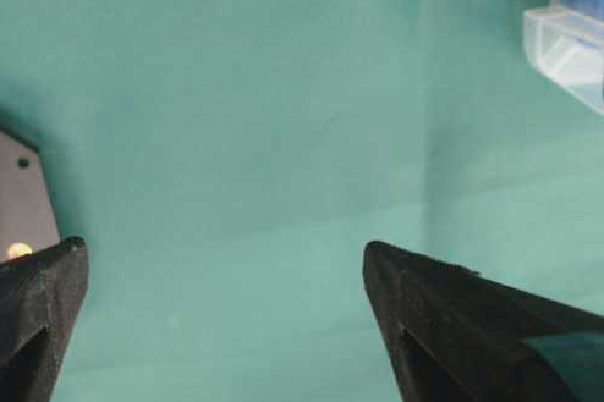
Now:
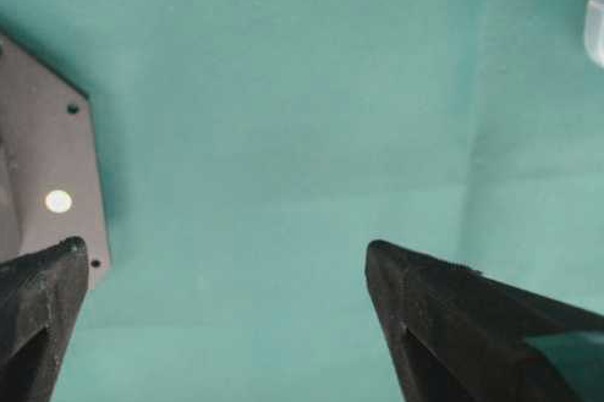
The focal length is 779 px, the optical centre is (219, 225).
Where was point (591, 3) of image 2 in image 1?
[526, 14]
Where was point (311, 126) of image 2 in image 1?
[263, 158]
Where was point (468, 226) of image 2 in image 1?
[432, 241]
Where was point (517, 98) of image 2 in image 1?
[465, 113]
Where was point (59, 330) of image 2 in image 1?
on the gripper
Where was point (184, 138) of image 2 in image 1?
[139, 180]
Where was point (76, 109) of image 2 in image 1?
[27, 162]
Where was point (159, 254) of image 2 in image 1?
[128, 295]
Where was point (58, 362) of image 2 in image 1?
on the gripper
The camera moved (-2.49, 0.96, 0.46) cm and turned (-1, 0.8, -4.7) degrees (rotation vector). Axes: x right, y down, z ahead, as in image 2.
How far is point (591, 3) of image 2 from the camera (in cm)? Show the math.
Match in image 1: (526, 14)
Lens distortion: small
Corrected for the turn = (526, 14) rotated by (1, -0.8, 4.7) degrees = (532, 26)
Shift in x = 532 - 591 = -59 px
Pixels from centre = 532 - 219 = 313 px
Depth = (focal length · move right - pixels from centre · move ahead) / shift = (779 · (-2.49) - 313 · 0.46) / (-59) = (-1939.71 - 143.98) / (-59) = -2083.69 / (-59) = 35.3 cm
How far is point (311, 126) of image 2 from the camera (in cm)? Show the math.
Match in image 1: (263, 158)
Lens distortion: small
Corrected for the turn = (263, 158) rotated by (1, -0.8, 4.7) degrees = (258, 148)
Shift in x = 258 - 311 = -53 px
Pixels from centre = 258 - 219 = 39 px
Depth = (focal length · move right - pixels from centre · move ahead) / shift = (779 · (-2.49) - 39 · 0.46) / (-53) = (-1939.71 - 17.94) / (-53) = -1957.65 / (-53) = 36.9 cm
